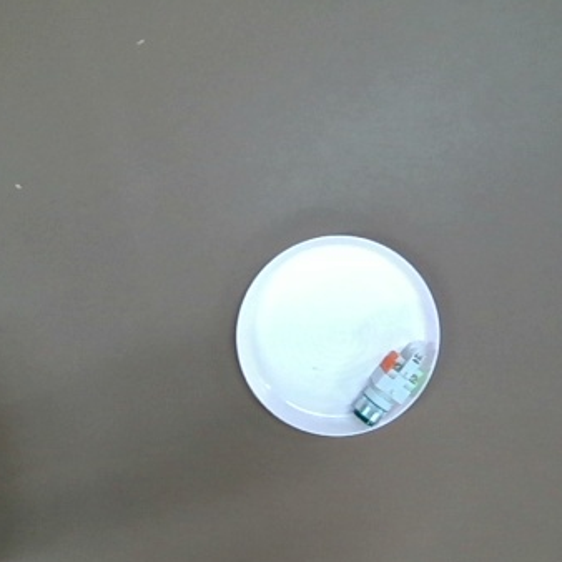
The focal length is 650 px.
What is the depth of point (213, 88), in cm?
56.0
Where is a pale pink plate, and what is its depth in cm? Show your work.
Location: (308, 336)
Edges: (236, 336), (439, 336)
Size in the image = 439 - 236 = 203 px
Real size: about 18.5 cm
Distance from the camera = focal length * real size / size in the image = 650 * 18.5 / 203 = 59.2 cm
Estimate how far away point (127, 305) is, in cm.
59.2
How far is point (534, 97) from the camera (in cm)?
56.5
